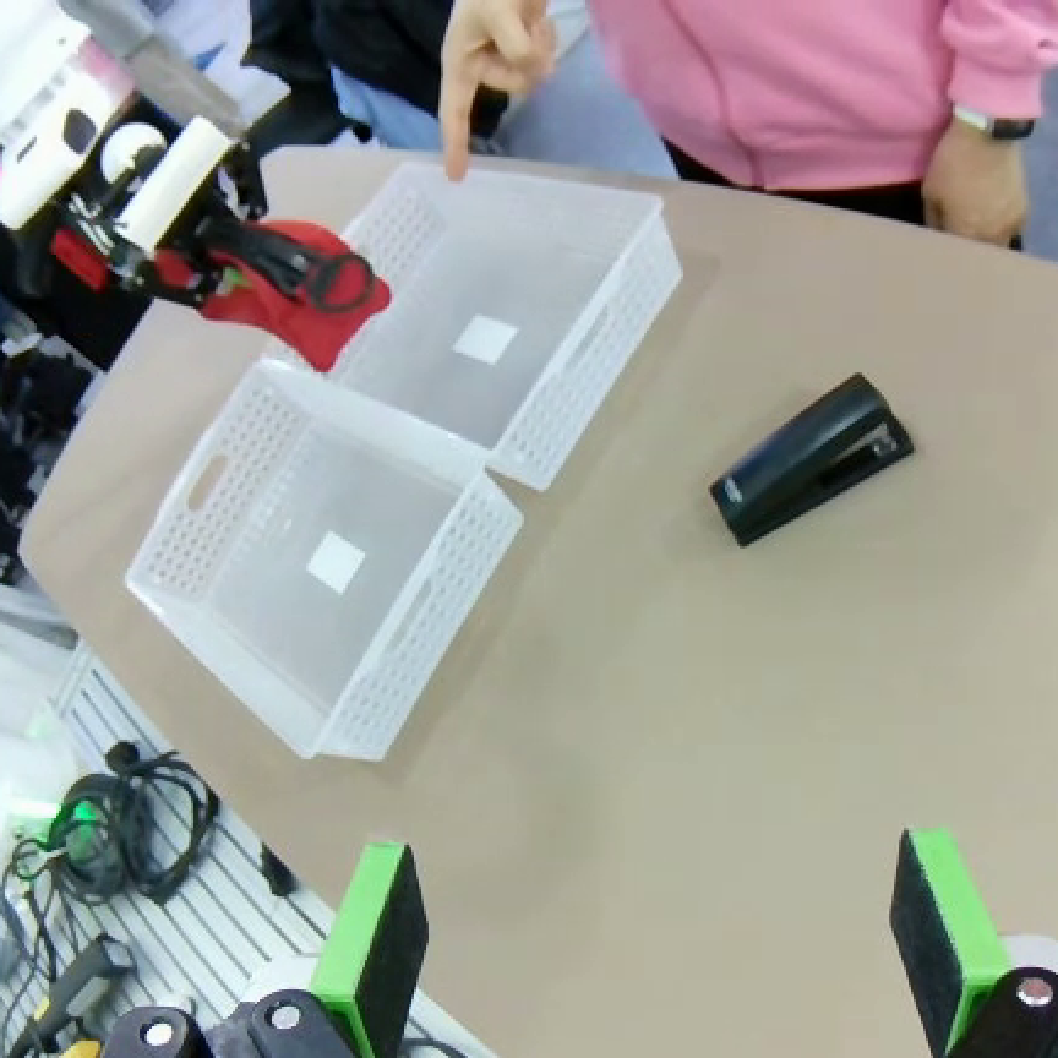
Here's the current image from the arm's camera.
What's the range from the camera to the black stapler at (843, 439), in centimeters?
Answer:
roughly 47.4 cm
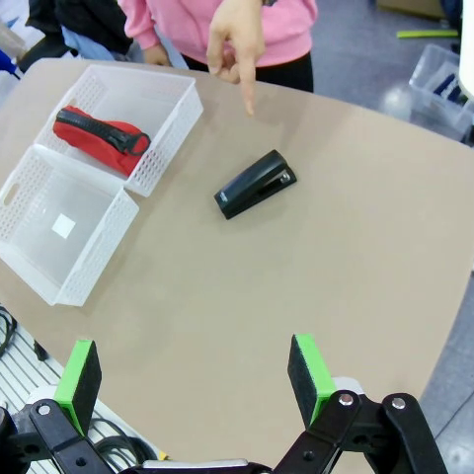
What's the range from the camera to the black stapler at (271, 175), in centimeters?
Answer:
roughly 47.1 cm
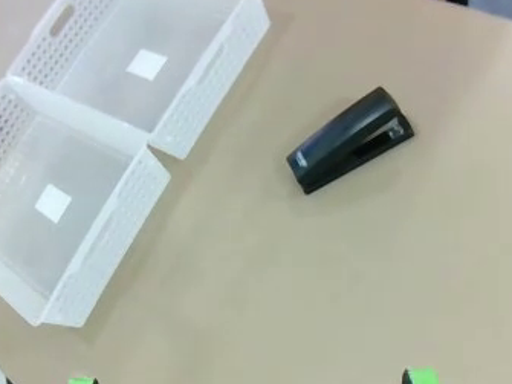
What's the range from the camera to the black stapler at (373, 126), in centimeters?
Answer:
roughly 47.4 cm
